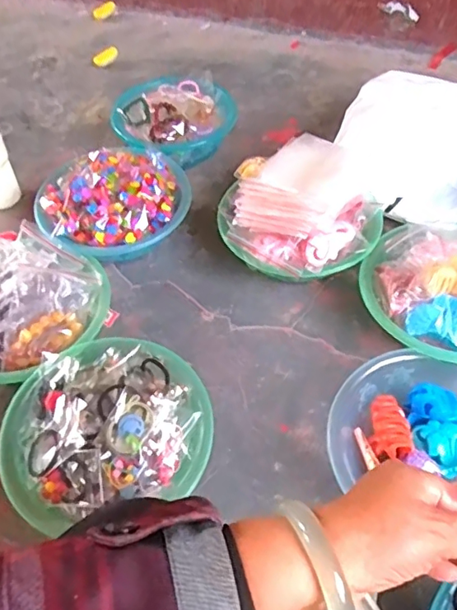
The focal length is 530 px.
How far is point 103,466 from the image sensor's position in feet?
1.914

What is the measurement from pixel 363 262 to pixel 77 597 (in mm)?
590

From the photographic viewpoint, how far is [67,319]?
0.725m

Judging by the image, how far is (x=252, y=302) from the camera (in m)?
0.796

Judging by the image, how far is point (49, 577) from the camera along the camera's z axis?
0.267 m

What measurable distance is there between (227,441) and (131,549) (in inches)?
15.56

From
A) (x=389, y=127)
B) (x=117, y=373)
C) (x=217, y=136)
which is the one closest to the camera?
(x=117, y=373)

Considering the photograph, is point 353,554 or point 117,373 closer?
point 353,554

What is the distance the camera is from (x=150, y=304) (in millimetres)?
806

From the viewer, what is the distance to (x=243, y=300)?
798mm

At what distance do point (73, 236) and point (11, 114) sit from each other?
51.1 cm

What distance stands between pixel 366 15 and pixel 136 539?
1240 mm

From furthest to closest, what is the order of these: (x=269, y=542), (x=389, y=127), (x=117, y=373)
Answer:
(x=389, y=127) → (x=117, y=373) → (x=269, y=542)

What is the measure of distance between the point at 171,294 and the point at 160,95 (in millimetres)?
404

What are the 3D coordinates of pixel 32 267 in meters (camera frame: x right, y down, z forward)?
(-0.270, -0.052, 0.730)

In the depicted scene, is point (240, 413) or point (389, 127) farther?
point (389, 127)

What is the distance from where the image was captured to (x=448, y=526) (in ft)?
0.949

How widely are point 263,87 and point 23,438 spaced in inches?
33.83

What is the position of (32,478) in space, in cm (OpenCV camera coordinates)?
(-22.2, 19.7, 59.9)

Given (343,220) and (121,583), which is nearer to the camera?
(121,583)

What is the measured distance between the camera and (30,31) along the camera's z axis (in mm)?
1315

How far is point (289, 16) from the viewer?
1252 mm

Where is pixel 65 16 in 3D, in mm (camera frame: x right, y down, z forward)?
(-415, -735, 1354)
